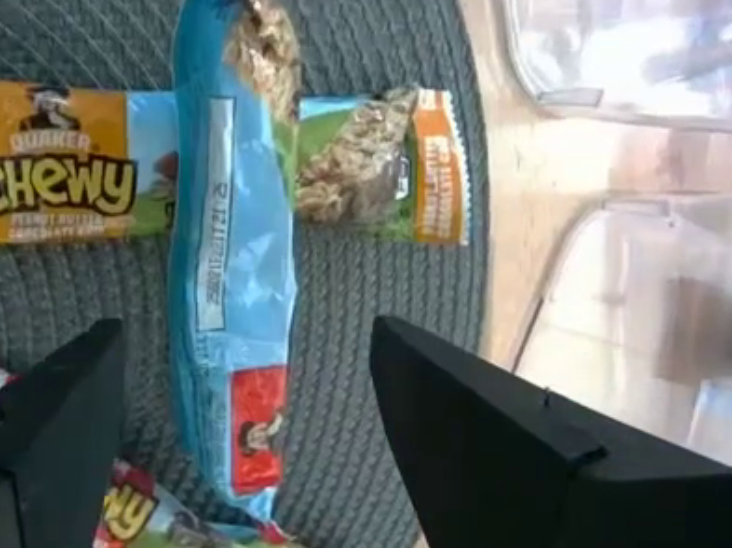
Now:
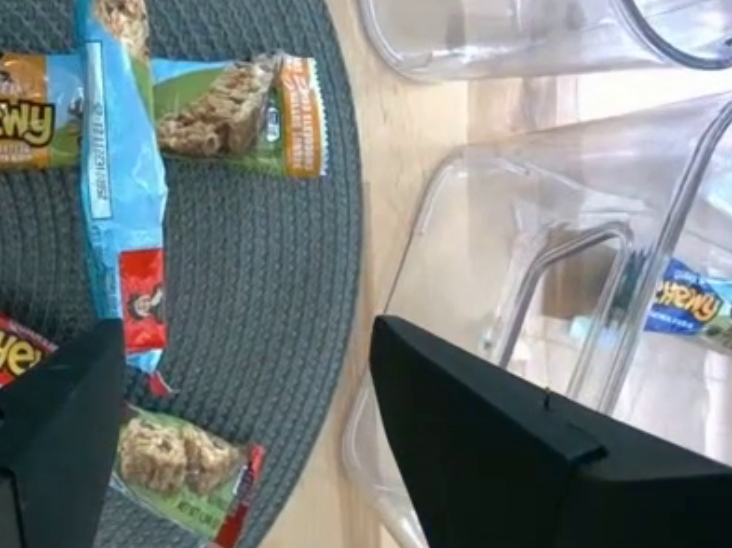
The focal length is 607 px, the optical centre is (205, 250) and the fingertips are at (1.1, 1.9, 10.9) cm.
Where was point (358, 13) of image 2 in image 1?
[499, 30]
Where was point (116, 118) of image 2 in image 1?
[244, 201]
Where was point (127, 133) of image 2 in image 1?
[256, 220]
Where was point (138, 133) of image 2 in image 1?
[271, 220]
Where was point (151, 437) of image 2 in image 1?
out of view
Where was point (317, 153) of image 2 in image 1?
[456, 217]
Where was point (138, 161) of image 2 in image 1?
[265, 255]
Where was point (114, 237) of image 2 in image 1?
[226, 353]
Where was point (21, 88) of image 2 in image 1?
[93, 140]
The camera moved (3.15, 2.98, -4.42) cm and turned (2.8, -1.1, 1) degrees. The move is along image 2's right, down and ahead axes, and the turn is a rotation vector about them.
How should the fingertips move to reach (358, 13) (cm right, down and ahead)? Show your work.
Match in image 1: (499, 30)
Lens distortion: small
Without the rotation = (499, 30) rotated by (-2.8, 1.1, -1) degrees = (505, 56)
Disparity in x = 505 - 358 = 147 px
Pixels from centre = 505 - 205 = 300 px
Depth = (focal length * move right - pixels from centre * move ahead) / disparity = (607 * 3.15 - 300 * (-4.42)) / 147 = (1912.05 - (-1326)) / 147 = 3238.05 / 147 = 22.0 cm
Right of the camera = (x - centre x) * depth / focal length = (358 - 205) * 22.0 / 607 = 5.5 cm
Down from the camera = (y - centre y) * depth / focal length = (13 - 250) * 22.0 / 607 = -8.6 cm
Offset = (right, down, depth) - fingertips = (5.5, -8.6, 22.0) - (1.1, 1.9, 10.9) = (4.4, -10.5, 11.1) cm
If I closed now, would that point be between the fingertips? no
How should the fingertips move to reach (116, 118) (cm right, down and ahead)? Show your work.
Match in image 1: (244, 201)
Lens distortion: small
Without the rotation = (244, 201) rotated by (-2.8, 1.1, -1) degrees = (255, 230)
Disparity in x = 255 - 116 = 139 px
Pixels from centre = 255 - 205 = 50 px
Depth = (focal length * move right - pixels from centre * move ahead) / disparity = (607 * 3.15 - 50 * (-4.42)) / 139 = (1912.05 - (-221)) / 139 = 2133.05 / 139 = 15.3 cm
Right of the camera = (x - centre x) * depth / focal length = (116 - 205) * 15.3 / 607 = -2.2 cm
Down from the camera = (y - centre y) * depth / focal length = (118 - 250) * 15.3 / 607 = -3.3 cm
Offset = (right, down, depth) - fingertips = (-2.2, -3.3, 15.3) - (1.1, 1.9, 10.9) = (-3.3, -5.2, 4.4) cm
If I closed now, would that point be between the fingertips? no
